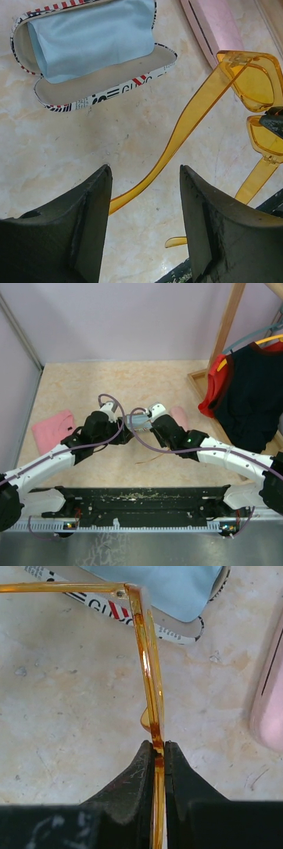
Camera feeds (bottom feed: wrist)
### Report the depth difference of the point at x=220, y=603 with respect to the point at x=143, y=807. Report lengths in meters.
0.208 m

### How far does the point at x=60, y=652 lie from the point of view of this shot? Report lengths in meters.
0.272 m

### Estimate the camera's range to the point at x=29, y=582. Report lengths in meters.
0.253 m

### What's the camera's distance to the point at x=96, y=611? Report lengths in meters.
0.274 m

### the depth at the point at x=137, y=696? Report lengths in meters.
0.276 m

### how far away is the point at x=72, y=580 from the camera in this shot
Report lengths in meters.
0.233 m

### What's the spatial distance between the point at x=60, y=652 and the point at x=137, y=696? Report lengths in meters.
0.076 m

